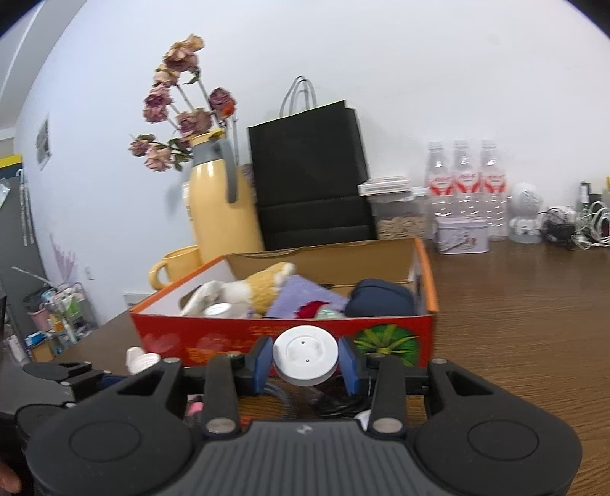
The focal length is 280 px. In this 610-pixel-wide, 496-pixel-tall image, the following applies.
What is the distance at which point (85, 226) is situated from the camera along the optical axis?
1176mm

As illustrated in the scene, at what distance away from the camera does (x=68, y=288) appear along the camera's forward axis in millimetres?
1370

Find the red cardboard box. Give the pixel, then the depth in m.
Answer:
(229, 338), 0.246 m

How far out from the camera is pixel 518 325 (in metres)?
0.247

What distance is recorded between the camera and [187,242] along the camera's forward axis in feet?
3.023

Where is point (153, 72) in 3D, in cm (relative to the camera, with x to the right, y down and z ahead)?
(-55.0, -73.5, 71.9)

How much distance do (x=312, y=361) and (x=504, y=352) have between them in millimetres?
214

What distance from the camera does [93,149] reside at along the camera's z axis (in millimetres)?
968

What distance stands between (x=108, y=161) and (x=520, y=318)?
1.420m

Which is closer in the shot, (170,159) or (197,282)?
(197,282)

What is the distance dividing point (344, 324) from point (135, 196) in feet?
3.551

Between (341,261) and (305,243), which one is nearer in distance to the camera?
(341,261)

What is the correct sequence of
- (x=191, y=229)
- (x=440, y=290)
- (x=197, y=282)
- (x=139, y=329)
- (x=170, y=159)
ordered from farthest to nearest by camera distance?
(x=191, y=229), (x=170, y=159), (x=197, y=282), (x=440, y=290), (x=139, y=329)

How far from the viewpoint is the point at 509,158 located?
0.486 m

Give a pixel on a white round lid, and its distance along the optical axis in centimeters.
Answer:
[306, 357], 12.3 centimeters

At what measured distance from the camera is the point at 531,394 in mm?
159

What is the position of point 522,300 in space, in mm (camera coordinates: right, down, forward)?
(282, 33, 288)

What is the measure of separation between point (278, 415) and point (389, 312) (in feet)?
0.428

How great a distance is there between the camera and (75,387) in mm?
137
